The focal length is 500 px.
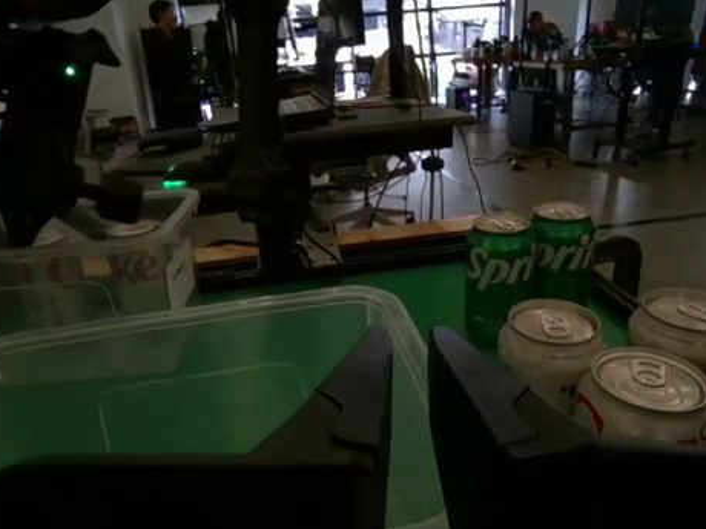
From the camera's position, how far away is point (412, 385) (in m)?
0.23

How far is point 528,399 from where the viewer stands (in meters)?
0.07

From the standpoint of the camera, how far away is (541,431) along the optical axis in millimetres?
63

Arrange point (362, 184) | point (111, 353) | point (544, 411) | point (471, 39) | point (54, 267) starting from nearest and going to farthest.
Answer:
1. point (544, 411)
2. point (111, 353)
3. point (54, 267)
4. point (362, 184)
5. point (471, 39)

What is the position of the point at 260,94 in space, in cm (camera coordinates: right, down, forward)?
(-11.3, -20.6, 60.5)

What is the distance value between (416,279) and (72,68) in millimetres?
436

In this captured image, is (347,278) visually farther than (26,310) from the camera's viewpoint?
Yes

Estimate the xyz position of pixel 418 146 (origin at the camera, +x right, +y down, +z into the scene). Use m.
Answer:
(0.132, -0.239, 1.017)

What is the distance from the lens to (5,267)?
430 mm

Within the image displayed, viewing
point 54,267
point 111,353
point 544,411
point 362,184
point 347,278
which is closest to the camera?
point 544,411

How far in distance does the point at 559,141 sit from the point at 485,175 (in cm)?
83.4

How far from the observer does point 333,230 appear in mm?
780

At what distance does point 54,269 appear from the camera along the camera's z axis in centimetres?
43.4

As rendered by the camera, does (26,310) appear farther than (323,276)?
No

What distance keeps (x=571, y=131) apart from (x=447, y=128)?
12.164ft

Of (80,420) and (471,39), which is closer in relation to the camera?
(80,420)

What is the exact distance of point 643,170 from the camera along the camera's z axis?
12.496ft

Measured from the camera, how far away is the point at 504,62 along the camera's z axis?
443.1 cm

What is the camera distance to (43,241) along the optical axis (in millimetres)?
501

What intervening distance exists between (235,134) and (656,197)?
339.8 cm

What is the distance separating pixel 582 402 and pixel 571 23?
5.18 meters

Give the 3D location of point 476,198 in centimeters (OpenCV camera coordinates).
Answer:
(80.8, -43.1, 328.8)

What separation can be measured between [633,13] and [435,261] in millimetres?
4200
